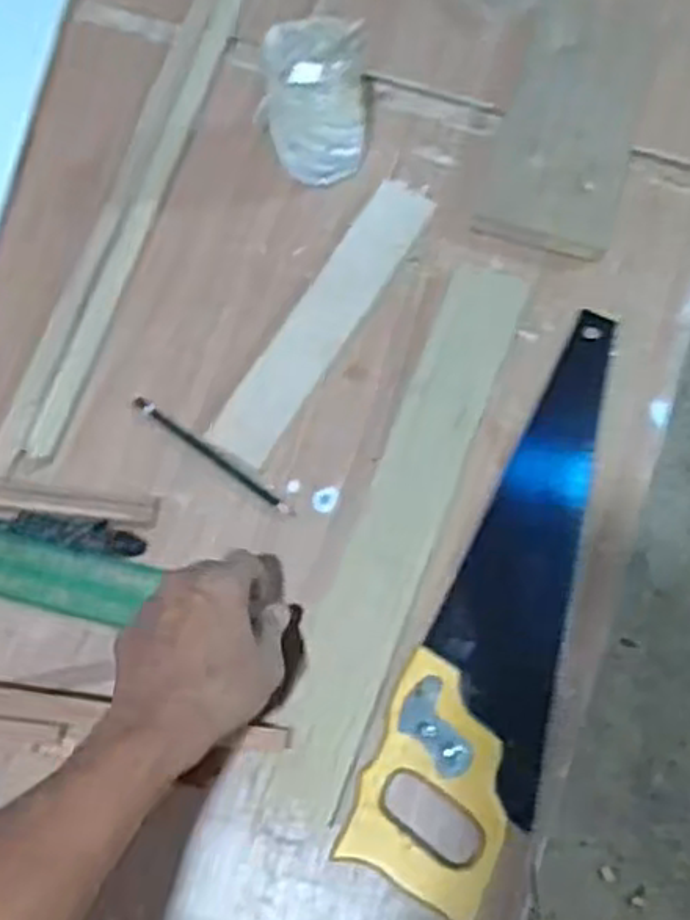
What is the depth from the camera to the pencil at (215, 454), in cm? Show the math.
Edge pixels: (134, 399), (290, 511)
Actual size across the view ≈ 13.0 cm
Size in pixels = sqrt((290 - 134)^2 + (511 - 399)^2) = 192 px
Focal length ≈ 1030 px
Distance from the camera = focal length * actual size / size in pixels = 1030 * 13.0 / 192 = 69.7 cm
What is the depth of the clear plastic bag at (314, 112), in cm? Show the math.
Edge pixels: (314, 15), (314, 188)
Actual size across the view ≈ 11.9 cm
Size in pixels = 188 - 15 = 173 px
Distance from the camera = focal length * actual size / size in pixels = 1030 * 11.9 / 173 = 70.8 cm
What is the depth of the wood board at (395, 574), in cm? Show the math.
Edge pixels: (490, 269), (289, 807)
Actual size across the view ≈ 37.7 cm
Size in pixels = sqrt((490 - 289)^2 + (807 - 269)^2) = 574 px
Distance from the camera = focal length * actual size / size in pixels = 1030 * 37.7 / 574 = 67.6 cm
